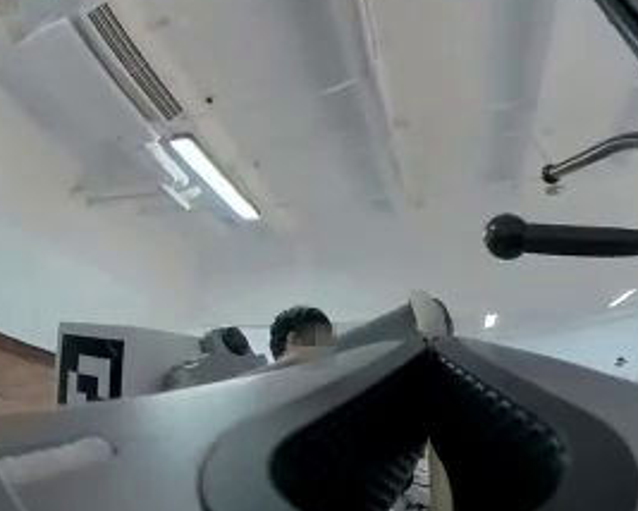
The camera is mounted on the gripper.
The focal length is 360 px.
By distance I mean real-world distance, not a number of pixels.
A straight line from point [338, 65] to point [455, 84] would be 0.9 m long.
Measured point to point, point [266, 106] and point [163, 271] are 2.4 m apart.
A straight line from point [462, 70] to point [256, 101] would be 1.7 m long.
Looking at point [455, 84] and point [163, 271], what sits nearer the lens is point [455, 84].
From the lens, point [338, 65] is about 2.4 m away.
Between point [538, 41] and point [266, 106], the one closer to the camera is point [538, 41].
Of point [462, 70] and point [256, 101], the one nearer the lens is point [462, 70].
